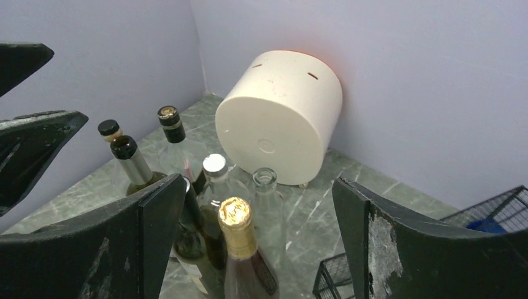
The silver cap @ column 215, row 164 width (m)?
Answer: Approximately 0.032 metres.
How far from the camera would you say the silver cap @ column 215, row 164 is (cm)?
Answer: Estimated at 37.5 centimetres.
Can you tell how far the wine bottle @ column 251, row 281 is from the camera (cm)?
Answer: That's 28.8 centimetres.
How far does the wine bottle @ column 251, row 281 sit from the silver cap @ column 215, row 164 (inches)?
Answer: roughly 6.2 inches
